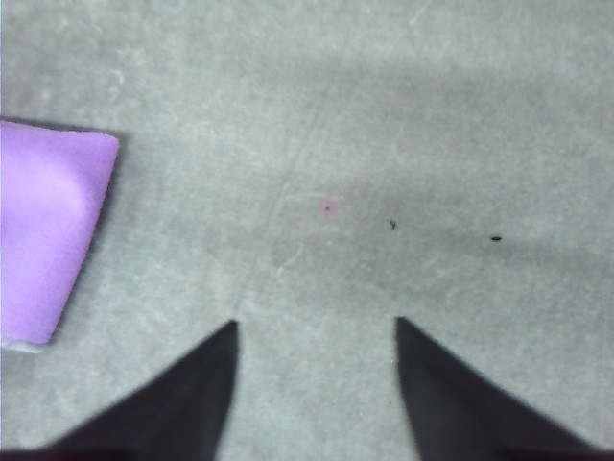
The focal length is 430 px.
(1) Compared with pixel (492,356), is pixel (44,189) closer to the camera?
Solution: No
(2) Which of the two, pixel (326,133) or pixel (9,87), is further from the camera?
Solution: Pixel (9,87)
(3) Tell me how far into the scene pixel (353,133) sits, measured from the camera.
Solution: 24.7 cm
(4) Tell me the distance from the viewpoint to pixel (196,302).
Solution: 24.4 cm
